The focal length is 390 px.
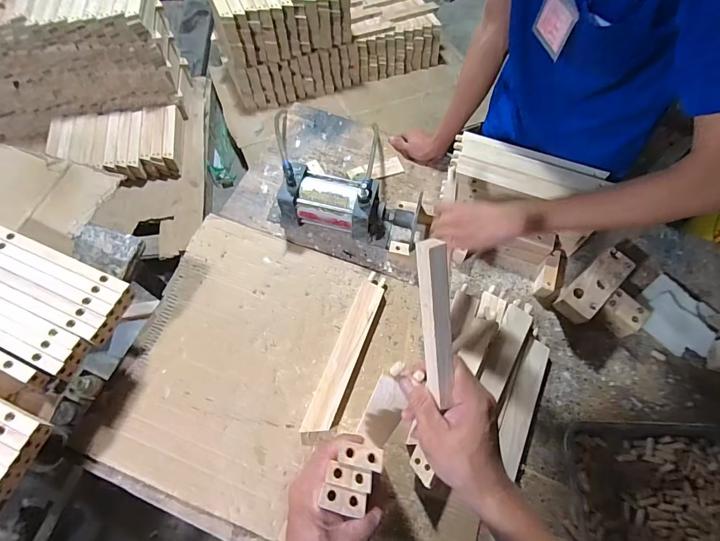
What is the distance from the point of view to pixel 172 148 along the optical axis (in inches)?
63.74

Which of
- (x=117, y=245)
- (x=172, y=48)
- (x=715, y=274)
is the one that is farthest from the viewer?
(x=172, y=48)

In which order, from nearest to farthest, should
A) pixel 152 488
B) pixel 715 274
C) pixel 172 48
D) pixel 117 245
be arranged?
pixel 152 488, pixel 117 245, pixel 715 274, pixel 172 48

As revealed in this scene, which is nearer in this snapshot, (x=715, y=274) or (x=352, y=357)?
(x=352, y=357)

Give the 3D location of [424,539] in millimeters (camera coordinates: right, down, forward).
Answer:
(100, 415, 608)

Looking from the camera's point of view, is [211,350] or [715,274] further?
[715,274]

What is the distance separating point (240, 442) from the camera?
65.8 centimetres

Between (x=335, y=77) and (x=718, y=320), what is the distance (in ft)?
5.67

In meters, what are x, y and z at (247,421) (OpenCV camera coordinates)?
(-0.191, 0.258, 0.673)

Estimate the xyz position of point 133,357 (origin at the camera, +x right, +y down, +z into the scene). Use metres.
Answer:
(-0.414, 0.159, 0.721)

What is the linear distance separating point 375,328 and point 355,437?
0.32 meters

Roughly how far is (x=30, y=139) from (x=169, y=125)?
625 millimetres

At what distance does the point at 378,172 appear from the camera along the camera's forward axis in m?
0.92

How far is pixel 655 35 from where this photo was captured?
54.6cm

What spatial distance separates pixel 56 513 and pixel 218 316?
0.98 meters

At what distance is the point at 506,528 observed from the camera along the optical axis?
34.6cm

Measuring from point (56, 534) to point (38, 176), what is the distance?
109.4 centimetres

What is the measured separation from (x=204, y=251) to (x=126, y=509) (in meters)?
1.03

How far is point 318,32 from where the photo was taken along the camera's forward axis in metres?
1.68

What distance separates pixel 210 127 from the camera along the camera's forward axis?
1842mm

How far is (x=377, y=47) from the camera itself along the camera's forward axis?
1890 millimetres

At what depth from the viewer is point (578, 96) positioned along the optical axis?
0.71 m

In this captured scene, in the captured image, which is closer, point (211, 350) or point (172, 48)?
point (211, 350)
